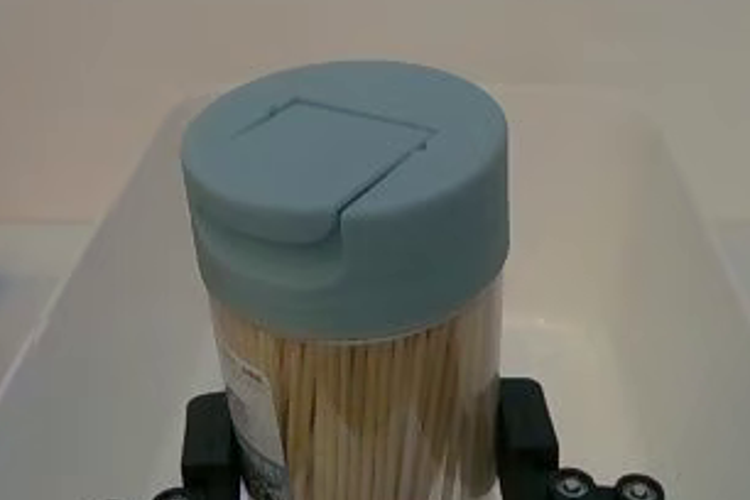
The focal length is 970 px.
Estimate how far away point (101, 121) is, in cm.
49.5
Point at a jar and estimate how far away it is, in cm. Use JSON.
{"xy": [344, 182], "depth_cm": 11.5}
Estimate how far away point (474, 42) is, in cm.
46.4
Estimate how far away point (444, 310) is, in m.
0.122
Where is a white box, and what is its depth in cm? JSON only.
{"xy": [628, 319], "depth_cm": 36.5}
